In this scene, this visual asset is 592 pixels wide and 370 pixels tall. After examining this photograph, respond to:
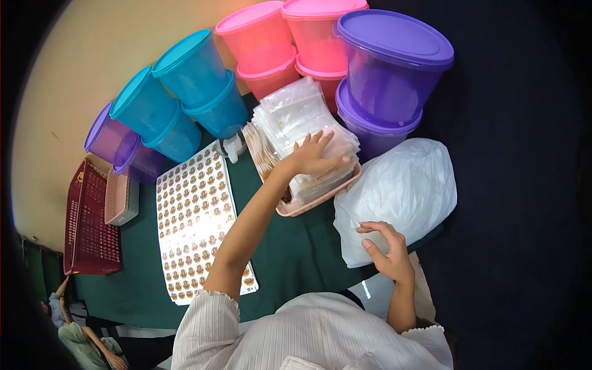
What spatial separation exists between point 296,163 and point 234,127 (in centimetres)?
40.0

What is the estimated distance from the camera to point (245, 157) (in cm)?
59.0

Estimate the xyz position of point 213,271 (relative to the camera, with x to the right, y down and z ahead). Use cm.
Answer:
(-13.4, 14.1, 24.3)

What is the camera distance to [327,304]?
28.7 centimetres

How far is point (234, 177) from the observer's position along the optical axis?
0.572 metres

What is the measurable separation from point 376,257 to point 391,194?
0.129m

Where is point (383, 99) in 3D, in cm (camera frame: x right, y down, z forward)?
(15.9, -15.5, 31.8)

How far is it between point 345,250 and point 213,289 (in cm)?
27.0

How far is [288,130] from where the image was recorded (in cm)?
44.1

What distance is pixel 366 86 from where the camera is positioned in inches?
12.20

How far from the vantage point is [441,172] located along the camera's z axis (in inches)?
13.21

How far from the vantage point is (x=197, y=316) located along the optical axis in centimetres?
16.7

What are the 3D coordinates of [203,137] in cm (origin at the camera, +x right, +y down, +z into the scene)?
(-38.2, -16.4, 66.3)

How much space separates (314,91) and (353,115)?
0.118m

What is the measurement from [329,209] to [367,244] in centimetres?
22.2

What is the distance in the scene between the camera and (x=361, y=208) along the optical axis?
0.358 metres

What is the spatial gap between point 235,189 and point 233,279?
34.9 cm

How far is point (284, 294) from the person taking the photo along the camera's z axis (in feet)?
1.399
